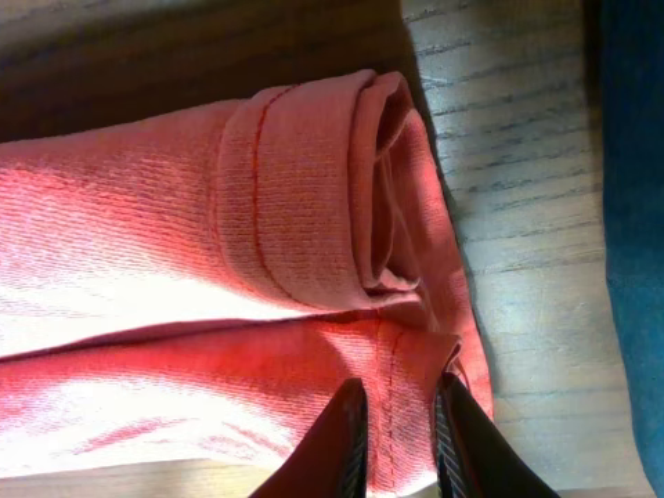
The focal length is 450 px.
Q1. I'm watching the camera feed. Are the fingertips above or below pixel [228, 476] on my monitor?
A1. above

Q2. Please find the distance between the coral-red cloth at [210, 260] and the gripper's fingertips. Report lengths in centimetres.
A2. 5cm

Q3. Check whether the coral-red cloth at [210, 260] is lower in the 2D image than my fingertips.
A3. no

